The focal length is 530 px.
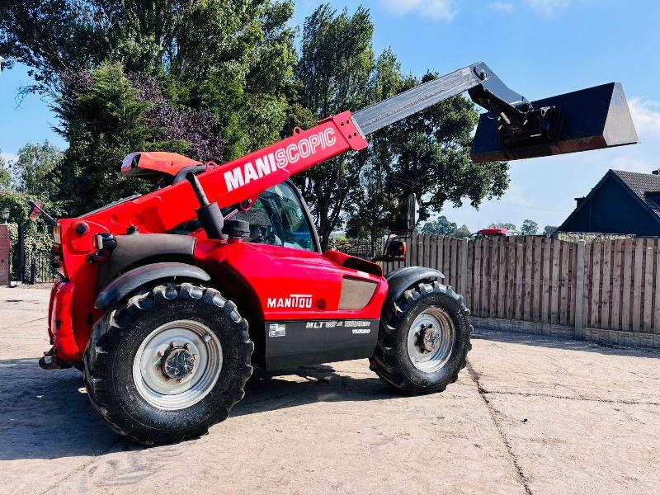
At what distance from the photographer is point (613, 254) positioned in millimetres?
8742

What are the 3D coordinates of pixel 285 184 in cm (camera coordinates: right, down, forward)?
(-44, -62, 523)

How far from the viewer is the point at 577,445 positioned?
3.92 m

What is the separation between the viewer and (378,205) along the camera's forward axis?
114 ft

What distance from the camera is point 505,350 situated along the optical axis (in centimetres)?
787

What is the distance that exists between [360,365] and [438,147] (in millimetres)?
29052

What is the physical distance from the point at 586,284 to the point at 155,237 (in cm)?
754

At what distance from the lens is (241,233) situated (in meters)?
4.14

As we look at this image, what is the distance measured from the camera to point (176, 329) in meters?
3.90

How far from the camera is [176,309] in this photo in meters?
3.76

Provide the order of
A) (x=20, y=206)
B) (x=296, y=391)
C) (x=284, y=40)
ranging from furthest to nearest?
(x=284, y=40) > (x=20, y=206) > (x=296, y=391)

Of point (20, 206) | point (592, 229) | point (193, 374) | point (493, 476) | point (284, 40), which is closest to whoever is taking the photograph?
point (493, 476)

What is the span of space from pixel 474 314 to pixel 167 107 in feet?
41.1

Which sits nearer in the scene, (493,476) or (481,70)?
(493,476)

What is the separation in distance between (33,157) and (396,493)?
7244cm

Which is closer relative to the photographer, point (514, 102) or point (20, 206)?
point (514, 102)

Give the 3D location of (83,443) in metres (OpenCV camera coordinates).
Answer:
(-1.75, 1.39, 3.77)

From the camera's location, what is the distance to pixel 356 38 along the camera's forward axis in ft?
105

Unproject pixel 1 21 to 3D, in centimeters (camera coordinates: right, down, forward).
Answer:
(-1330, -913, 2144)

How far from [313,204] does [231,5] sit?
551 inches

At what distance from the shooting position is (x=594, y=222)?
3131 centimetres

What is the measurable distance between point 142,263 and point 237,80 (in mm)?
19403
